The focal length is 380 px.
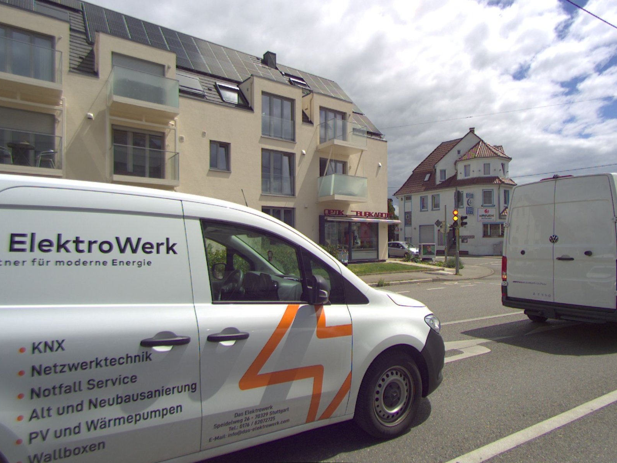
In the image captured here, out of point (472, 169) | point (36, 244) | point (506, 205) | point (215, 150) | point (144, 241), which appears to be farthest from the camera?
point (472, 169)

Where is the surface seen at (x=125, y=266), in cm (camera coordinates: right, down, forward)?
(-98, 18, 205)

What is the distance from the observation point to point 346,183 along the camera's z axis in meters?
20.2

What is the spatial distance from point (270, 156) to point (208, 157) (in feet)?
13.2

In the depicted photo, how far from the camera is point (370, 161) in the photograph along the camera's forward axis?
23.2 m

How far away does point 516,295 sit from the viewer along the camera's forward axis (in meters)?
6.57

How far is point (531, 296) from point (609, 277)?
118 centimetres

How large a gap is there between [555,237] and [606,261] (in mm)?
755

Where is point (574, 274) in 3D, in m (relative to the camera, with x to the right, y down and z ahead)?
(4.11, 0.64, 5.79)

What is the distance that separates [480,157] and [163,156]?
116 ft

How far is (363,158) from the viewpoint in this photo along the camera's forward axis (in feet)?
75.0

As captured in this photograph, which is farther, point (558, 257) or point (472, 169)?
point (472, 169)

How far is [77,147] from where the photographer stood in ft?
47.0

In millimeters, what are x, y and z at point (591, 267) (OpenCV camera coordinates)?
(4249, 516, 5626)

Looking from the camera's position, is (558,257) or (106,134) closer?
(558,257)

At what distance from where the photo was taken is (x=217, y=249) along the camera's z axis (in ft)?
7.58

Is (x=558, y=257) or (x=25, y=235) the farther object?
(x=558, y=257)

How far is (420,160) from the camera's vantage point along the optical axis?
48993 mm

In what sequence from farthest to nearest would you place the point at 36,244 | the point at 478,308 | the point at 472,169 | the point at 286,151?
the point at 472,169 > the point at 286,151 > the point at 478,308 > the point at 36,244

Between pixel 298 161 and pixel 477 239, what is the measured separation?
2806 cm

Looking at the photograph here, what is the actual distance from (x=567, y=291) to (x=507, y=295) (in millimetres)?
1014

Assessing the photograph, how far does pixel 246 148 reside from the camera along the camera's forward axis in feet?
60.4

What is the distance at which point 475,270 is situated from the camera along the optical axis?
1985cm
